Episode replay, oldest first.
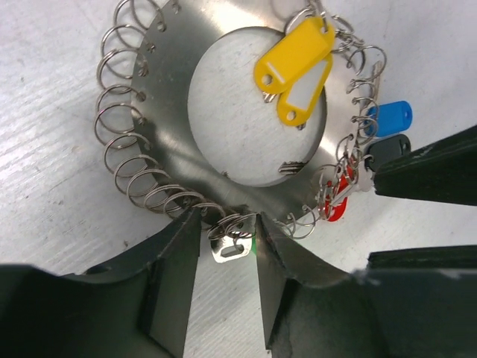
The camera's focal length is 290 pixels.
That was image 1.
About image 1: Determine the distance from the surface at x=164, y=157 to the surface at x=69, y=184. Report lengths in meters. Around 0.045 m
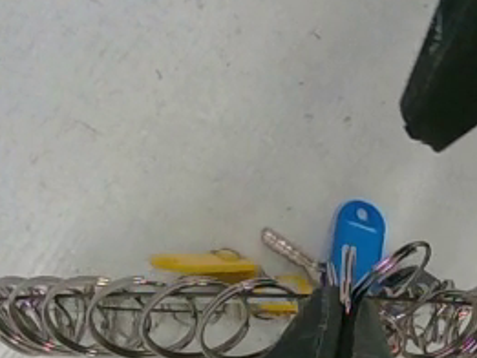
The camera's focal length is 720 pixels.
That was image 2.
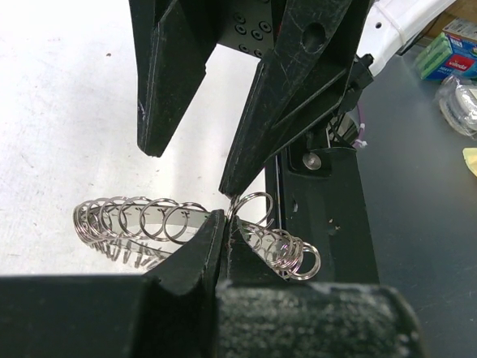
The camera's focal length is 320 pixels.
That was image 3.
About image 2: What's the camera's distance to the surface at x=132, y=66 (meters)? Around 0.308 m
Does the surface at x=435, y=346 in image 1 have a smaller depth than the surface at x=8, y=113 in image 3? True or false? True
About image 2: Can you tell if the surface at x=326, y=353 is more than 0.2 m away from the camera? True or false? False
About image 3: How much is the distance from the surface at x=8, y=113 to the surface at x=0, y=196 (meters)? Around 0.112 m
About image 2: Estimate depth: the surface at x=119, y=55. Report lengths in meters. Around 0.308 m
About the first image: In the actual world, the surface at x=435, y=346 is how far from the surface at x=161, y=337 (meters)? Around 0.073 m
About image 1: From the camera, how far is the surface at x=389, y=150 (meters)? Around 0.215 m
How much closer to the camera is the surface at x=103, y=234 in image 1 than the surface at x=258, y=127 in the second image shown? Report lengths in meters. 0.168 m
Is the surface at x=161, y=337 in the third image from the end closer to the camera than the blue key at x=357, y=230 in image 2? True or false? True
